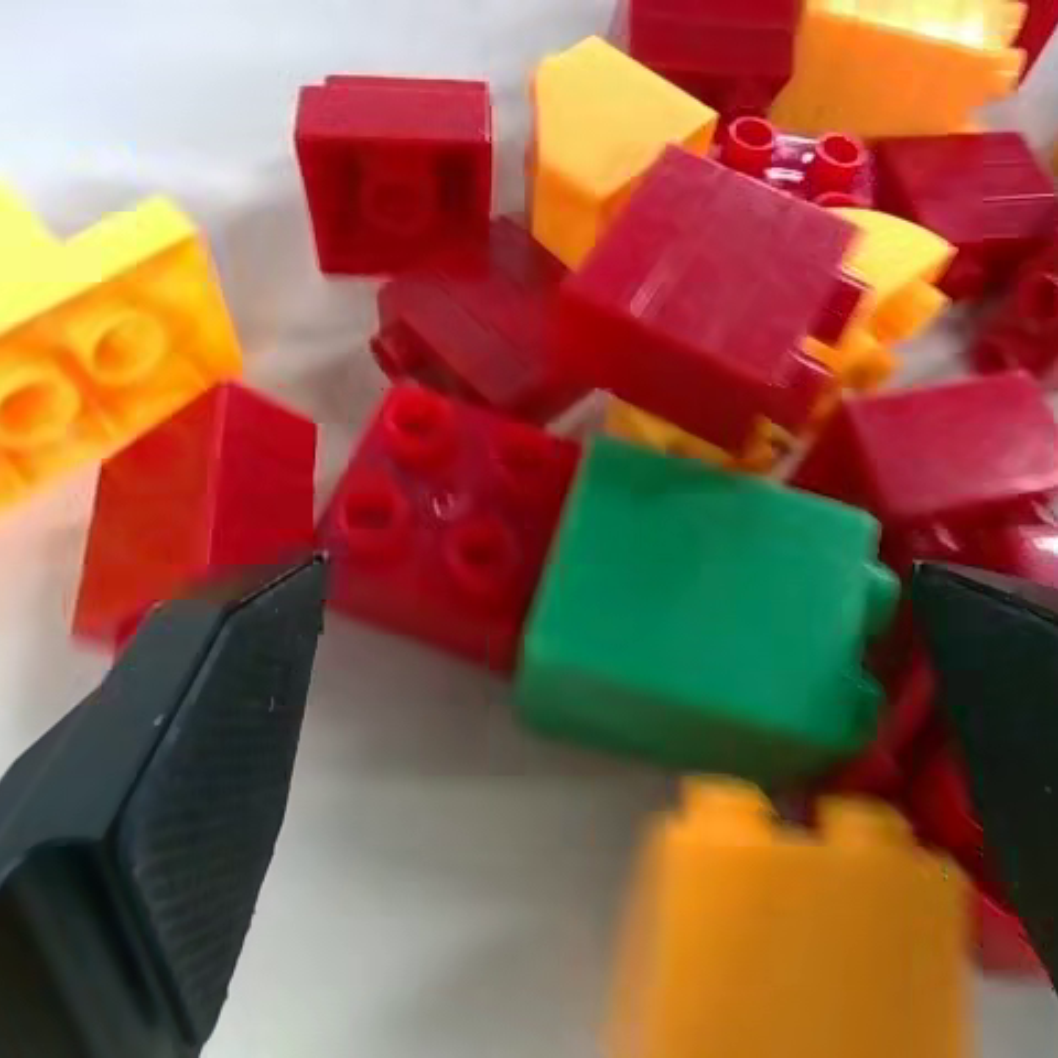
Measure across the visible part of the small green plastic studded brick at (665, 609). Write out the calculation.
Physical size: about 4.0 cm
Endpoints: (542, 577), (860, 661)
Size in the image = sqrt((860 - 542)^2 + (661 - 577)^2) = 329 px
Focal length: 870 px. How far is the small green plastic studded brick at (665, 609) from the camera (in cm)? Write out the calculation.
Depth = focal length * physical size / size in the image = 870 * 4.0 / 329 = 10.6 cm
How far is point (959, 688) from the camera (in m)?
0.088
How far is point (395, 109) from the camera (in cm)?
14.5
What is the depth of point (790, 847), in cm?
9.2
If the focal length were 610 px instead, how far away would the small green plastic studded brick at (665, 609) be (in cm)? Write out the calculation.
Depth = focal length * physical size / size in the image = 610 * 4.0 / 329 = 7.4 cm
